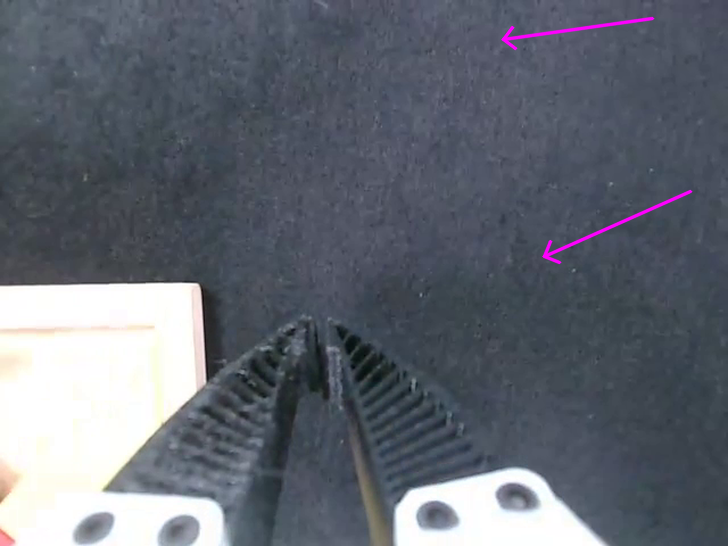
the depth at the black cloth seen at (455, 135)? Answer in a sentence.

It's 14.1 cm away.

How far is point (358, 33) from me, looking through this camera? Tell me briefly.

About 13.9 cm.

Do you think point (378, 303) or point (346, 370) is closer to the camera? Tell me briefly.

Point (346, 370), by the look of it.

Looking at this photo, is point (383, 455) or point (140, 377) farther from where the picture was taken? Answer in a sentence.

Point (140, 377) lies farther out.

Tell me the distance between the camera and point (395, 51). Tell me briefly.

About 13.9 cm from the camera.

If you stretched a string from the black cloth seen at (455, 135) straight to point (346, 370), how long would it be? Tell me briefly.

Approximately 7.1 cm.

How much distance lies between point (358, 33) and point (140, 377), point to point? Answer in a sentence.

It comes to 11.1 cm.

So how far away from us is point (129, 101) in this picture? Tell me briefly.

Depth: 14.0 cm.

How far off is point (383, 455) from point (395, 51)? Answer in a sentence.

It's about 10.3 cm.

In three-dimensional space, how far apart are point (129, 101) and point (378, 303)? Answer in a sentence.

That's roughly 8.7 cm.

